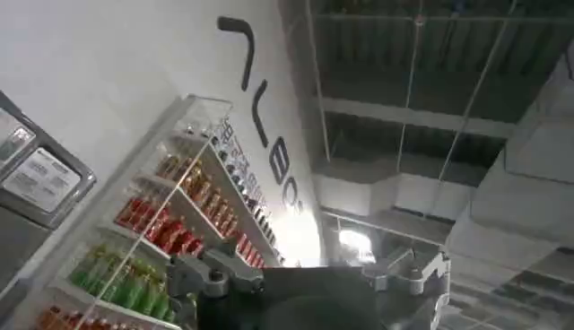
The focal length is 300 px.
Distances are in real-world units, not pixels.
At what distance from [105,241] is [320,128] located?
382.7 cm

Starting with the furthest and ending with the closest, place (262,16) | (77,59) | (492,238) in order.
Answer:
(492,238), (262,16), (77,59)

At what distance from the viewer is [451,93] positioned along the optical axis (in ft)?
11.192

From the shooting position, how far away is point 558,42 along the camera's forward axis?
279.8cm

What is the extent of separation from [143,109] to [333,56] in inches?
122.18

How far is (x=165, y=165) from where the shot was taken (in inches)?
71.38

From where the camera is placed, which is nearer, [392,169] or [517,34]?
[517,34]

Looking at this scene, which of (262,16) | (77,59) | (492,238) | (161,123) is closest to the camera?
(77,59)

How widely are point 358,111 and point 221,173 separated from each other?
7.920 feet

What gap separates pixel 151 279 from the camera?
167.5 centimetres

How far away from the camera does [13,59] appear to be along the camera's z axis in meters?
1.082

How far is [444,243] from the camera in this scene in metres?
5.512

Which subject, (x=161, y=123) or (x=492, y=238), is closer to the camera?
(x=161, y=123)

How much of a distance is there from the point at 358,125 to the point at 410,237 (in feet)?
8.620

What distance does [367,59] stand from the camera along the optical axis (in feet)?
12.892

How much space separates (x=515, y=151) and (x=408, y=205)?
2937 millimetres

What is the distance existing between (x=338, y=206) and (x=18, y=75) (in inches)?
207.94

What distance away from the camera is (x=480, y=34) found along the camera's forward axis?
3027mm

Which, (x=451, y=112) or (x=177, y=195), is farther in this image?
(x=451, y=112)

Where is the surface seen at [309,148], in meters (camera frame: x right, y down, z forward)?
(0.301, -0.351, 4.673)

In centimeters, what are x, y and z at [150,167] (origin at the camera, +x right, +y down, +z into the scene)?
(-83.8, -2.1, 176.6)

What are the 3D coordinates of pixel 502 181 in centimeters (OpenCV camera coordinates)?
(230.8, 11.7, 320.1)

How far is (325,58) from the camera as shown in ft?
12.892
